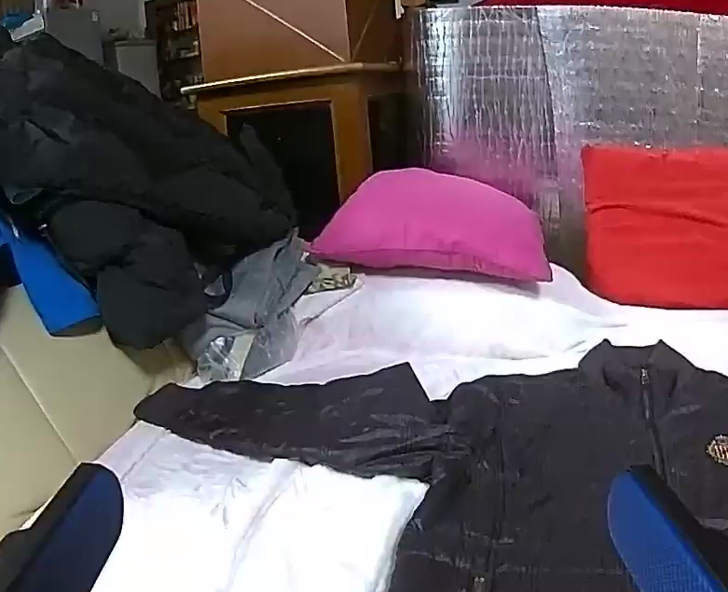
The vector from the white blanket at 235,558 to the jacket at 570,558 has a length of 310 millimeters.
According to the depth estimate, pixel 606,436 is 589 millimeters from the camera.
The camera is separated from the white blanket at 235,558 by 497 millimeters.
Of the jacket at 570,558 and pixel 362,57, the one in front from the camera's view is the jacket at 570,558.
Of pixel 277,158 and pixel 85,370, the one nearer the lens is pixel 85,370.
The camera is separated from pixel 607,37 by 1056 millimeters.
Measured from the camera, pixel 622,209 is 1089 millimeters away.
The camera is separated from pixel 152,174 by 737 millimeters.
